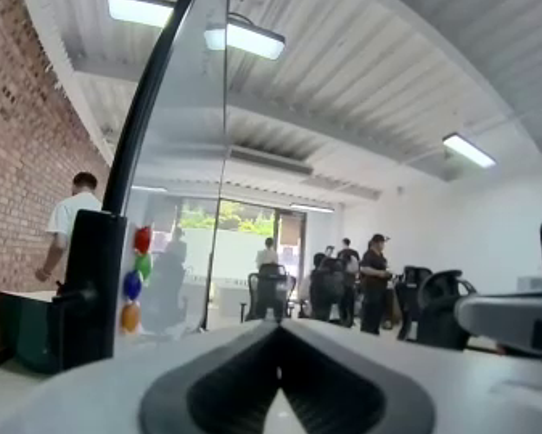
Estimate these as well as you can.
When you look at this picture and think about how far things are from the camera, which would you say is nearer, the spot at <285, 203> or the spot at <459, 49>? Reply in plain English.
Of the spot at <285, 203> and the spot at <459, 49>, nearest the camera position is the spot at <459, 49>.
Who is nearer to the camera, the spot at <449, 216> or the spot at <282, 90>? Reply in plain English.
Comparing how far the spot at <449, 216> and the spot at <282, 90> are from the camera, the nearer is the spot at <282, 90>.
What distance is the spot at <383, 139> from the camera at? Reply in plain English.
The depth of the spot at <383, 139> is 2.79 meters.
